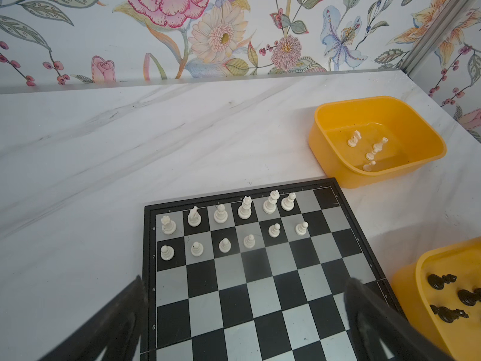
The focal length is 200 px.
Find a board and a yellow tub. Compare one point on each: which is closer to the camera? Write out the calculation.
Board: pixel (255, 303), depth ≈ 24.6 cm
Yellow tub: pixel (381, 117), depth ≈ 47.0 cm
Compare the depths: 24.6 < 47.0
Closer: board
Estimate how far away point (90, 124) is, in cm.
38.0
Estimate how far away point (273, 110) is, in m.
0.472
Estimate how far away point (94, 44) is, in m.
0.415
